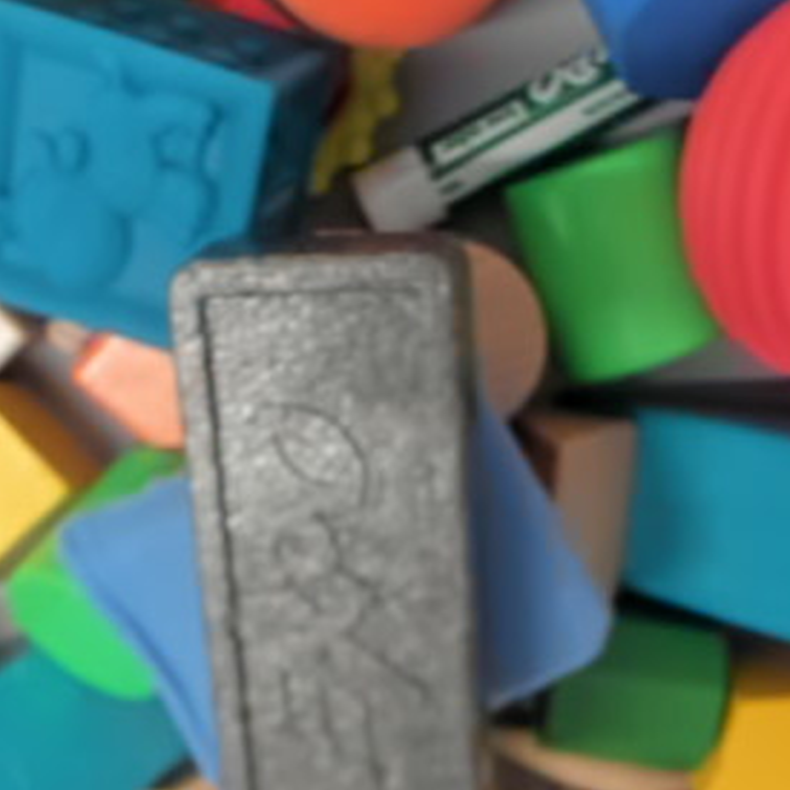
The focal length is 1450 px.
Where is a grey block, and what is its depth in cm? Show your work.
Pixel: (328, 351)
Edge pixels: (202, 580), (472, 568)
Span in pixels = √((472 - 202)² + (580 - 568)²) = 270 px
Physical span ≈ 5.0 cm
Distance from the camera = focal length · physical span / span in pixels = 1450 · 5.0 / 270 = 26.9 cm
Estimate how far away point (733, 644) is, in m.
0.368
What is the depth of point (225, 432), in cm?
25.8
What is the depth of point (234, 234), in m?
0.274
